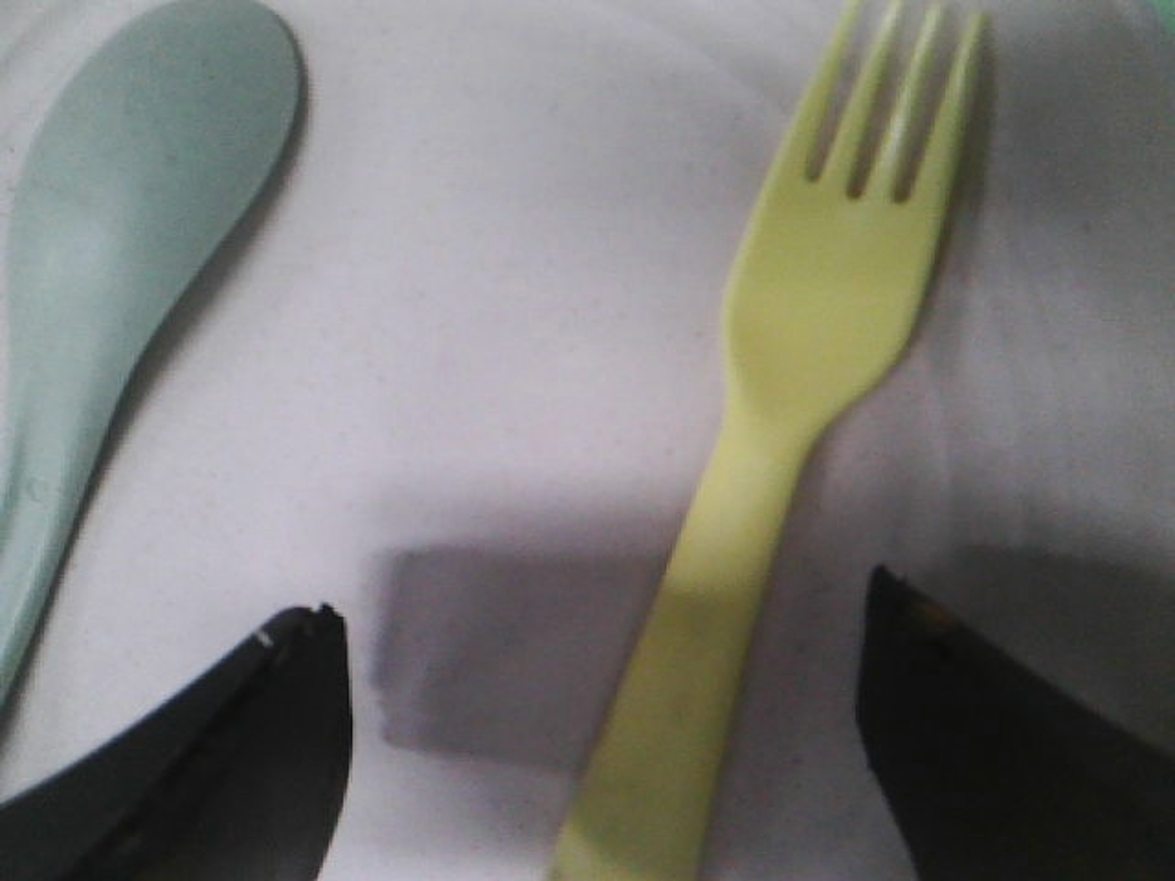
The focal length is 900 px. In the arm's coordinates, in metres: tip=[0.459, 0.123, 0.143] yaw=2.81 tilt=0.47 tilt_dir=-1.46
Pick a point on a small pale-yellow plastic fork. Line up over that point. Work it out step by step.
Small pale-yellow plastic fork: at (834, 261)
Spot straight below the gripper: (625, 646)
Gap right in the image: about 0.030 m
Gap up in the image: about 0.053 m
Image right, in the arm's axes = (cos(yaw), sin(yaw)) = (cos(2.81), sin(2.81)) = (-0.946, 0.326)
Image up, in the arm's axes = (-sin(yaw), cos(yaw)) = (-0.326, -0.946)
Move = gap right * image right + gap up * image up = 0.030 * (-0.946, 0.326) + 0.053 * (-0.326, -0.946) = (-0.046, -0.040) m
Target = tip + move = (0.459, 0.123) + (-0.046, -0.040) = (0.413, 0.083) m
Length of the move = sqrt((-0.046)^2 + (-0.040)^2) = 0.061 m
Lined up already (within 0.02 m)? 0.061 >= 0.02, so no
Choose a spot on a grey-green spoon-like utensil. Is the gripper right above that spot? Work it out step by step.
Grey-green spoon-like utensil: at (166, 136)
Spot straight below the gripper: (625, 646)
Gap right in the image: about -0.064 m
Gap up in the image: about 0.075 m
Image right, in the arm's axes = (cos(yaw), sin(yaw)) = (cos(2.81), sin(2.81)) = (-0.946, 0.326)
Image up, in the arm's axes = (-sin(yaw), cos(yaw)) = (-0.326, -0.946)
Move = gap right * image right + gap up * image up = -0.064 * (-0.946, 0.326) + 0.075 * (-0.326, -0.946) = (0.036, -0.092) m
Target = tip + move = (0.459, 0.123) + (0.036, -0.092) = (0.495, 0.031) m
Length of the move = sqrt(0.036^2 + (-0.092)^2) = 0.099 m
Lined up (within 0.02 m)? 0.099 >= 0.02, so no
